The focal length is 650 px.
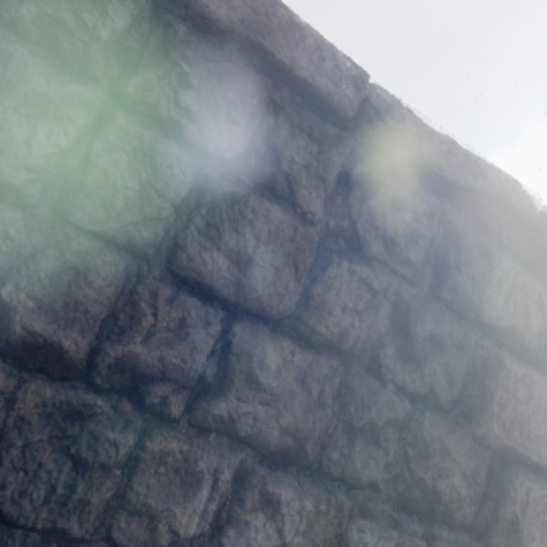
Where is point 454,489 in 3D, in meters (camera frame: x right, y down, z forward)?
(0.82, 0.92, 3.06)

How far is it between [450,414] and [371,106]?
4.67 feet

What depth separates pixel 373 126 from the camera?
8.53 ft

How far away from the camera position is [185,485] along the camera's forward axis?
2.37 m

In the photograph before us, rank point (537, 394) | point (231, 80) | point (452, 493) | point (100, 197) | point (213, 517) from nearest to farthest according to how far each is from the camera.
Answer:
point (100, 197)
point (231, 80)
point (213, 517)
point (452, 493)
point (537, 394)

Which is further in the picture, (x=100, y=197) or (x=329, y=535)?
(x=329, y=535)

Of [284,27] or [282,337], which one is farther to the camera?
[282,337]

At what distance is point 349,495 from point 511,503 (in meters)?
0.94

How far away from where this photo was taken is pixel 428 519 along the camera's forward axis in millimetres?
2985

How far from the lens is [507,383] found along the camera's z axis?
10.2 feet

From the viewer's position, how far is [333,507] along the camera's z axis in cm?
271

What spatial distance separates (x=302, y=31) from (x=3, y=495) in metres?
1.80

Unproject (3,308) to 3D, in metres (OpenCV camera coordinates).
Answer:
(-0.78, 0.08, 2.01)

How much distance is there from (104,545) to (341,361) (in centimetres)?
101

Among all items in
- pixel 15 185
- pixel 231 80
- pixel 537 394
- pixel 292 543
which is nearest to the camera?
pixel 15 185

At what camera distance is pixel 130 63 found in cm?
210

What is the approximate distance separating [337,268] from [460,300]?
729mm

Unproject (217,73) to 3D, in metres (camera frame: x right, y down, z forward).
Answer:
(-0.20, -0.73, 2.26)

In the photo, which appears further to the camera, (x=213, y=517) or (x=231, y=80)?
(x=213, y=517)

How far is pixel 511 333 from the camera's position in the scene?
10.3 ft

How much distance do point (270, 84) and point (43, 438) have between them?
1384 millimetres

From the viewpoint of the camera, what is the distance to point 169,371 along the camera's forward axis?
7.54 feet

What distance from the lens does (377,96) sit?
260cm
